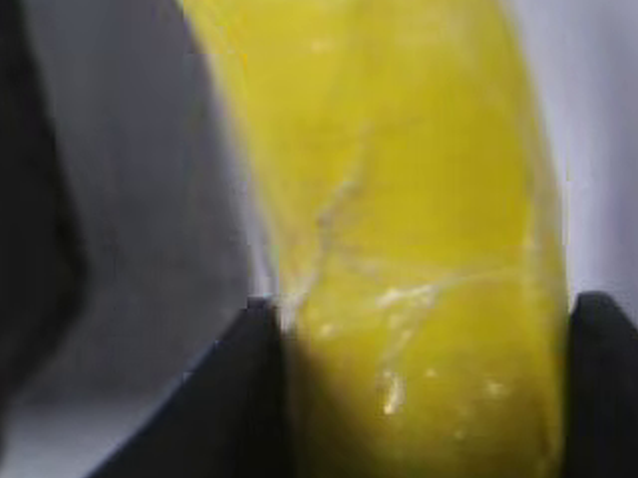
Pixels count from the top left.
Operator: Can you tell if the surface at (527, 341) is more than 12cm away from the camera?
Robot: No
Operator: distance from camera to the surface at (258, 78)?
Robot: Around 9.7cm
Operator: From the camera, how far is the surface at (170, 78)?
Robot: Around 30.1cm
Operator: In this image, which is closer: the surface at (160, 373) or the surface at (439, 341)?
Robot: The surface at (439, 341)
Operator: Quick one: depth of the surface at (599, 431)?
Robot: Around 9.6cm
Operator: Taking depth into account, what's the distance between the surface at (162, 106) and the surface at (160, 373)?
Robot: Around 8.3cm
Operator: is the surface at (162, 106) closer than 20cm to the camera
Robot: No
